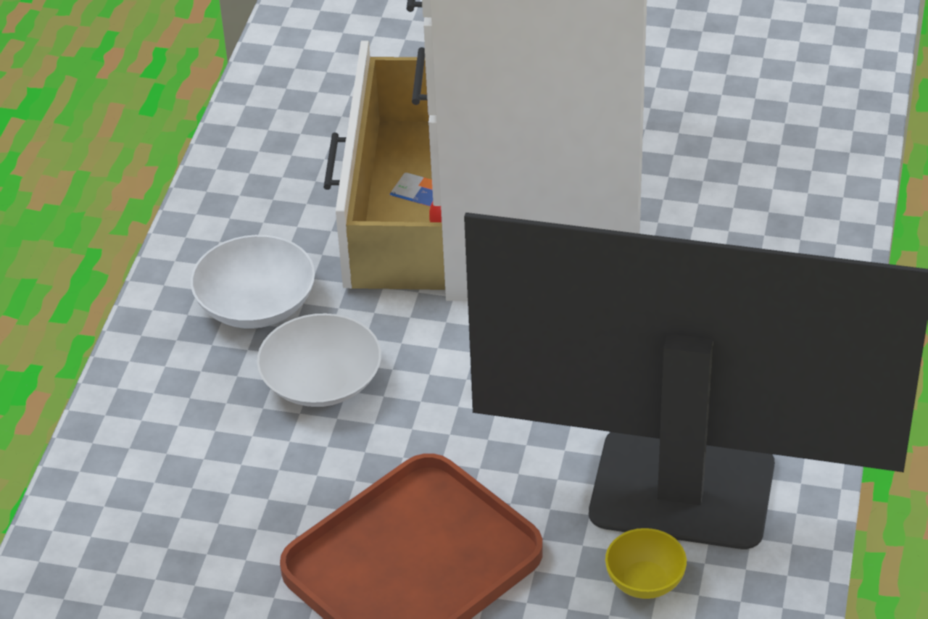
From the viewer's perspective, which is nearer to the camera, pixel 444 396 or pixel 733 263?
pixel 733 263

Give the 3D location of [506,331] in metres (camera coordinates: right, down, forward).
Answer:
(0.051, 0.027, 2.712)

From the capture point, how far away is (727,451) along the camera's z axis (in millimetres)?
2877

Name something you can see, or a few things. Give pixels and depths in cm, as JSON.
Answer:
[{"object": "bowl", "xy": [645, 562], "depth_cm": 275.8}, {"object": "monitor", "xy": [692, 363], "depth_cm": 264.3}]

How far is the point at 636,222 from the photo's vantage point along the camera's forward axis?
2.986 meters

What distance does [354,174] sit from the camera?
311.4cm

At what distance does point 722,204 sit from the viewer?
3234mm

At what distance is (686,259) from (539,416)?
0.344 metres

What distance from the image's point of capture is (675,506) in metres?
2.814

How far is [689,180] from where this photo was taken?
327.4 cm

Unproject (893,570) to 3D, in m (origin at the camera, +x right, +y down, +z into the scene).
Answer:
(0.747, 0.455, 3.901)

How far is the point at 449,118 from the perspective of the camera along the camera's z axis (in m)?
2.881

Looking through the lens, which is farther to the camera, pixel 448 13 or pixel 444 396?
pixel 444 396

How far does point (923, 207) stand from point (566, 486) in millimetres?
1947

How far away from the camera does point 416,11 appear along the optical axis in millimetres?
3591

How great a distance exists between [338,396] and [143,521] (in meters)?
0.317

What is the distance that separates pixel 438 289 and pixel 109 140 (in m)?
1.878

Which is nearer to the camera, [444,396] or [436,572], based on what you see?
[436,572]
